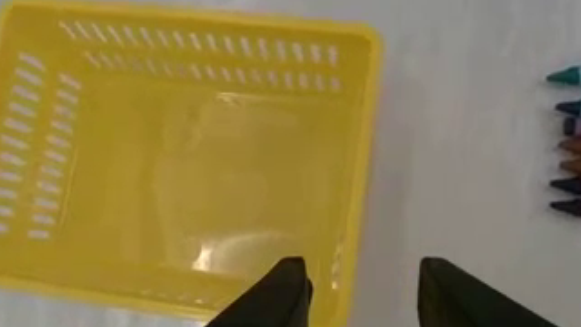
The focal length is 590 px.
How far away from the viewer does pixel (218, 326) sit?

7.7 cm

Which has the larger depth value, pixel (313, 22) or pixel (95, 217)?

pixel (95, 217)

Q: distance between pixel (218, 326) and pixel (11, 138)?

20.9 cm

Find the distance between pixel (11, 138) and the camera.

25.2 cm

